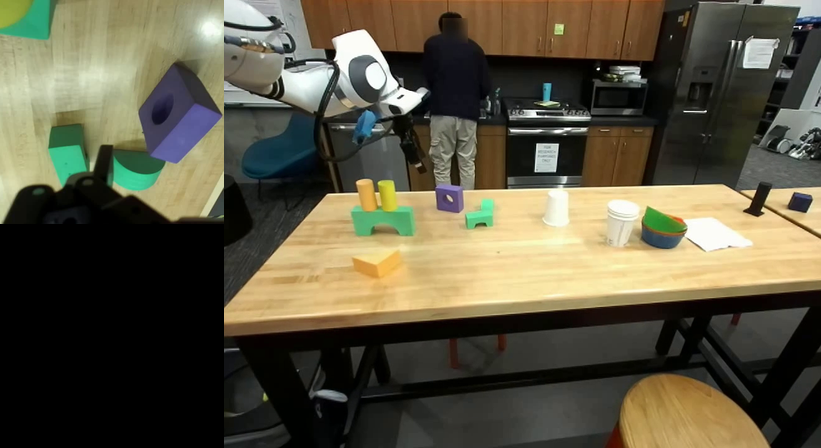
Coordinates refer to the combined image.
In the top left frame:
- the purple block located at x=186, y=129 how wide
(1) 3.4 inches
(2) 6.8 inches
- (1) 3.4 inches
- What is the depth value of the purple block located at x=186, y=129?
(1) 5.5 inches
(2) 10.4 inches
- (2) 10.4 inches
